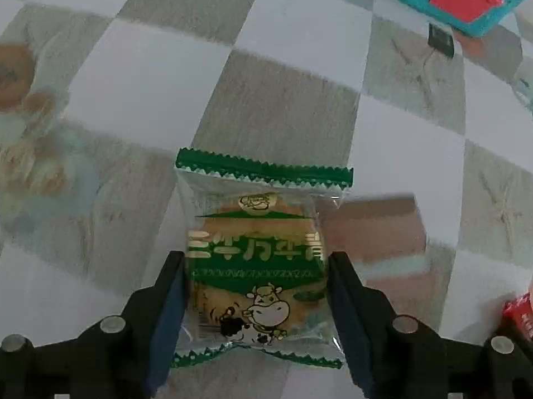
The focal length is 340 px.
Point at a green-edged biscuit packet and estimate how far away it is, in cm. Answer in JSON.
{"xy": [254, 248], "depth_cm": 10.6}
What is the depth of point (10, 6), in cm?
15.0
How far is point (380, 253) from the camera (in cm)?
13.9
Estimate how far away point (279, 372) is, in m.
0.120
